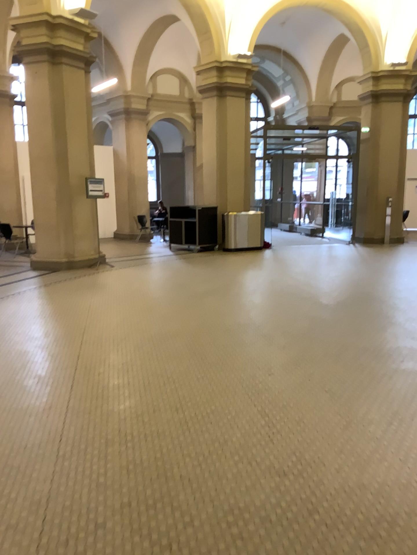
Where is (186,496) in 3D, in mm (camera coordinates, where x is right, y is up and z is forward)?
(-112, -1097, 2281)

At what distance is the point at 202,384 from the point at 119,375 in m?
0.72

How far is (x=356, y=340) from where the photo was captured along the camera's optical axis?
181 inches

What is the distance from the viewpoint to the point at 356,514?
7.07ft

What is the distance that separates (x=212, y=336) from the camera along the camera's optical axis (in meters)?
4.79

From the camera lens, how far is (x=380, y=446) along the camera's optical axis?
272 cm

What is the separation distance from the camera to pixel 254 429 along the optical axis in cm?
292

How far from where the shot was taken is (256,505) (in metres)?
2.21

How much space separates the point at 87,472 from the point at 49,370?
1593 millimetres

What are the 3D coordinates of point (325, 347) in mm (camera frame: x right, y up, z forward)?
(1119, -684, 4418)

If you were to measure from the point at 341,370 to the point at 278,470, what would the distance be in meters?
1.57

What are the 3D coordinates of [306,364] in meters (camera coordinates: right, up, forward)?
(0.84, -0.77, 4.00)

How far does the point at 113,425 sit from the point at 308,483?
1.30 meters

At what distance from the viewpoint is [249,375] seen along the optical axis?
378 cm

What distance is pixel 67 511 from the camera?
219cm

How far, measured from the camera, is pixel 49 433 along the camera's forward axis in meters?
2.90

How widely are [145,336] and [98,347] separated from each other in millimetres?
534
